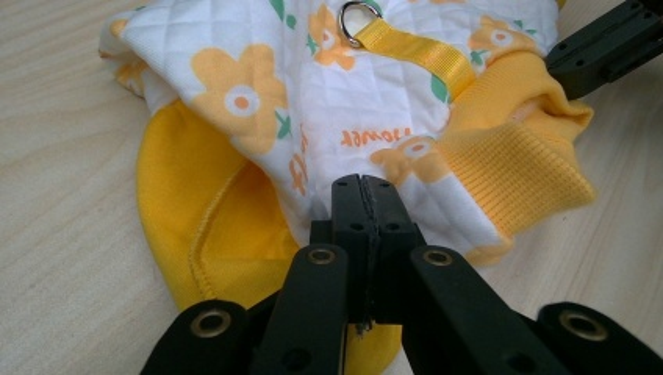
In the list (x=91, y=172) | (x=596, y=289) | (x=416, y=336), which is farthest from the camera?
(x=596, y=289)

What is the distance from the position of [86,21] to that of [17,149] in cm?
6.7

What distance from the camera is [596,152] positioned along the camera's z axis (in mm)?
175

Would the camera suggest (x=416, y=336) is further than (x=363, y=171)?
No

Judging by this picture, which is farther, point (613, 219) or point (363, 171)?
point (613, 219)

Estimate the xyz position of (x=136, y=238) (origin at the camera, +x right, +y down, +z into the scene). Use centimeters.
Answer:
(-6.1, 1.6, 10.6)

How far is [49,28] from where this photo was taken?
138 mm

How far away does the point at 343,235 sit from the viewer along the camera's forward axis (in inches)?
3.02

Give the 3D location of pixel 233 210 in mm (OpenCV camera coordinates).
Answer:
(-29, 7, 99)

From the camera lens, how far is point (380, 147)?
11.0 cm

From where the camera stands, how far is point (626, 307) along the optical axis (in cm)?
13.5

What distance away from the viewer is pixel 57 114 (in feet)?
0.398

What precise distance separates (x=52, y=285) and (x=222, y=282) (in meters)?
0.052

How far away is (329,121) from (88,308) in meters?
0.091

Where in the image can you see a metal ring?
[357, 14]

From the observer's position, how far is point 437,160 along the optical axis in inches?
3.68

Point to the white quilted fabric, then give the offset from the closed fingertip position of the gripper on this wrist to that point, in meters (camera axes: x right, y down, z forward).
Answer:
(351, 158), offset (-0.004, -0.017, -0.007)

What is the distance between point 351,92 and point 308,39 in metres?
0.029

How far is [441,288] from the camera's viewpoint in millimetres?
60
